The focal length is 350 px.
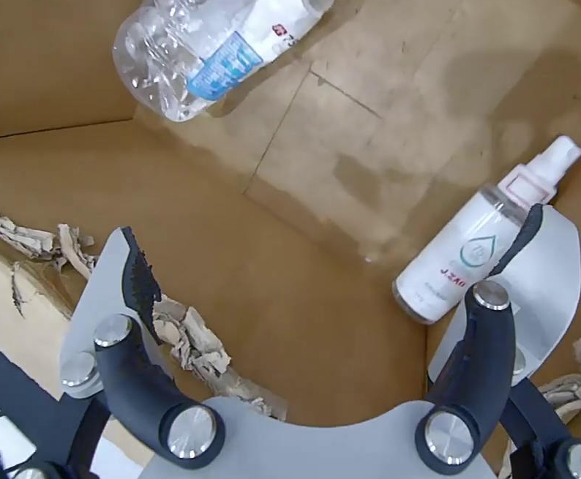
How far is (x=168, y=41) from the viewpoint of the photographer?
0.687ft

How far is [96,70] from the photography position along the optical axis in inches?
9.67

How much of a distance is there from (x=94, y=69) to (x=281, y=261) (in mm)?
183

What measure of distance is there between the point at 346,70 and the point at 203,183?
138 mm

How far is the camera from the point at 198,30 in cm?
20.5

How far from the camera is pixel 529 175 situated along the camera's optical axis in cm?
18.5

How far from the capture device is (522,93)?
19.2 centimetres

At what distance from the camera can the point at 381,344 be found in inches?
9.22

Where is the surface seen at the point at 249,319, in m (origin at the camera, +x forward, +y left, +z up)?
(0.204, 0.024, -0.044)

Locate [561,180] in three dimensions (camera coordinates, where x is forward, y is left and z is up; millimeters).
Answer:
(199, -169, 35)

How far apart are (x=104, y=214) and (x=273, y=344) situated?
0.120 m

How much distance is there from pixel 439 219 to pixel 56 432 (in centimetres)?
22.8

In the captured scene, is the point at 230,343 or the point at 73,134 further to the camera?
the point at 73,134

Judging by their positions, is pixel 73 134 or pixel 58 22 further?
pixel 73 134

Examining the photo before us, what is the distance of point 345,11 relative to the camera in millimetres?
212

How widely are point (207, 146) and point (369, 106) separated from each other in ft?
0.442

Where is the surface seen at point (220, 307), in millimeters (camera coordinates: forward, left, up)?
(202, 39, -37)

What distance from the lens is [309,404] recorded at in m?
0.182

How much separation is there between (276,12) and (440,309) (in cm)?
20.9

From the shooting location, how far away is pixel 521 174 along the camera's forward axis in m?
0.188

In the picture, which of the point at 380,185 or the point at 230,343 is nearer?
the point at 230,343
